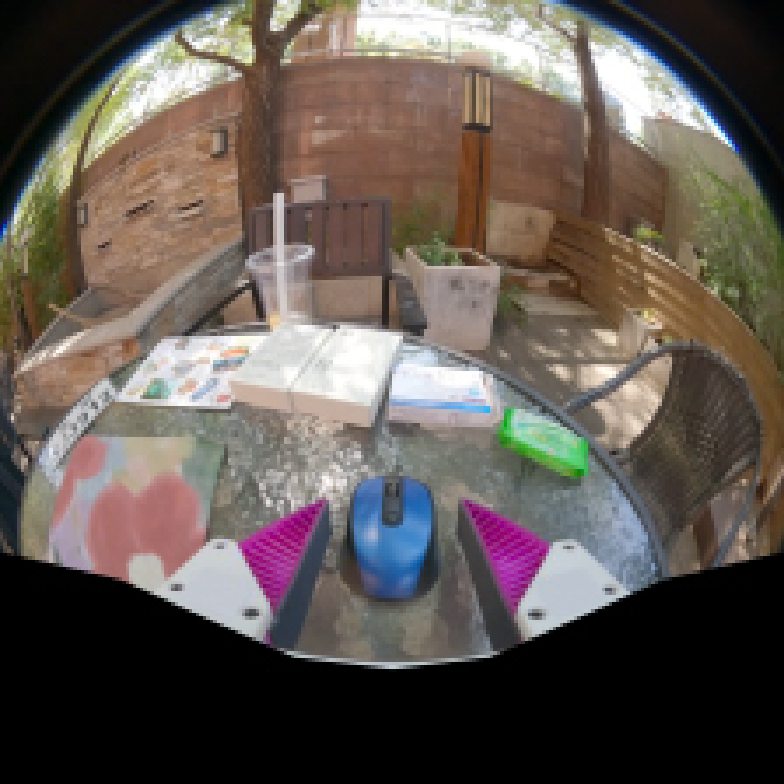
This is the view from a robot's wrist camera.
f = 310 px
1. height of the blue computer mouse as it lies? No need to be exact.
It stands 4 cm high.
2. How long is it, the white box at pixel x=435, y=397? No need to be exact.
It measures roughly 10 cm.
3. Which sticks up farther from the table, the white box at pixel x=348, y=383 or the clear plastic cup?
The clear plastic cup is taller.
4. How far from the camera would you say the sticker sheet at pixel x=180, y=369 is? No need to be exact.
Roughly 33 cm.
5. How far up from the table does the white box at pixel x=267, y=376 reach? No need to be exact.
It's 3 cm tall.
